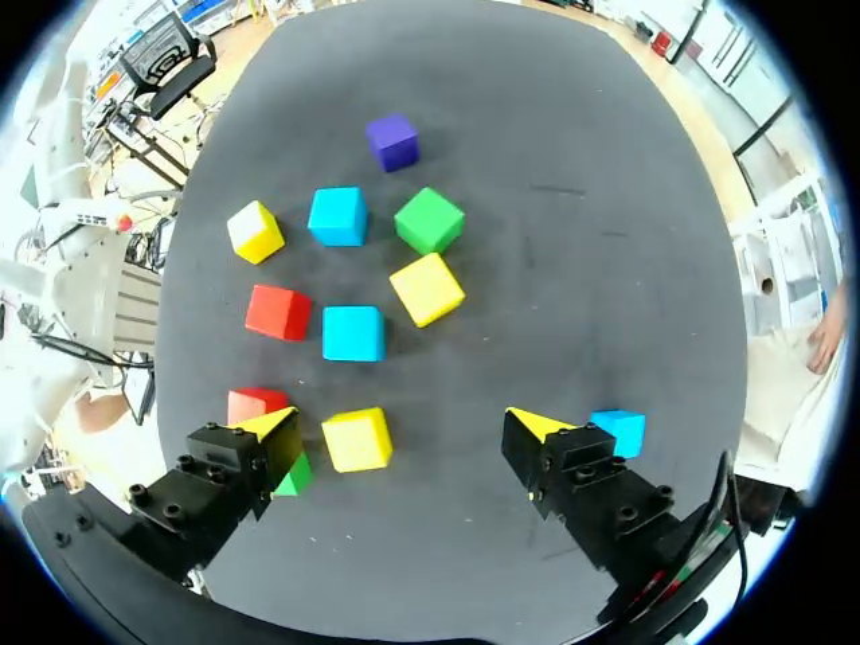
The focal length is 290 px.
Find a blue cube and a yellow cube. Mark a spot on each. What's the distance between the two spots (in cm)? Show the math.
Blue cube: pixel (354, 329), depth ≈ 15.1 cm
Yellow cube: pixel (427, 289), depth ≈ 15.2 cm
Gap in the image plane ≈ 4.5 cm
Depth gap = 15.2 - 15.1 = 0.1 cm
Straight-line distance = sqrt(gap in the image plane^2 + depth gap^2) = sqrt(4.5^2 + 0.1^2) = 4.5 cm
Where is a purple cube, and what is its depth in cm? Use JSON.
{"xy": [393, 137], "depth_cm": 17.2}
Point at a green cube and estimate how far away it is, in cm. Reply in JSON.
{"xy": [427, 222], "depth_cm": 15.9}
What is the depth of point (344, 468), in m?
0.14
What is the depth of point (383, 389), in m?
0.17
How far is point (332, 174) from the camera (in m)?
0.20
